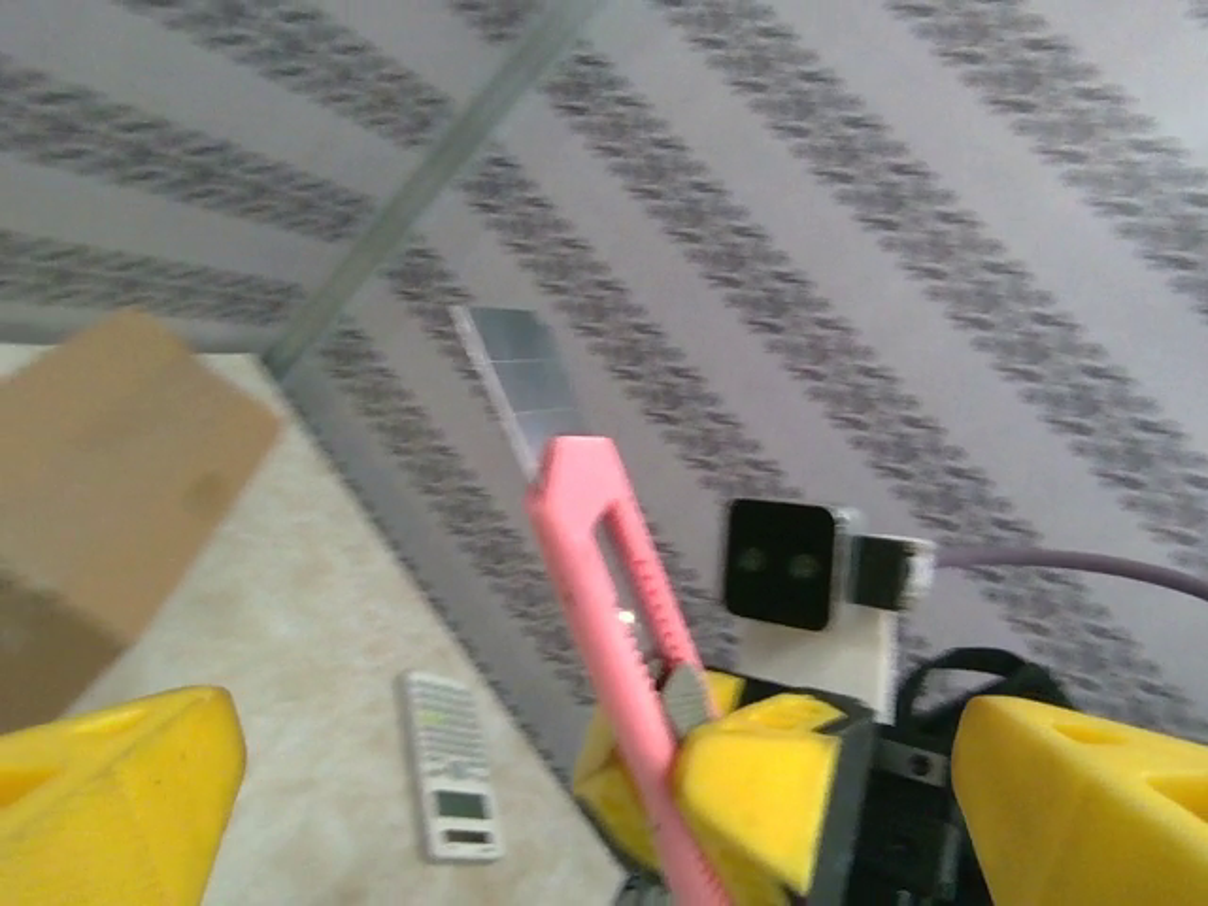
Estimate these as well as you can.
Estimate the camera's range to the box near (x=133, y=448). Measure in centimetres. 43 centimetres
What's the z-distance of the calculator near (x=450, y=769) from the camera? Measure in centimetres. 65 centimetres
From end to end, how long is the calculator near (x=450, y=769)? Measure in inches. 7 inches
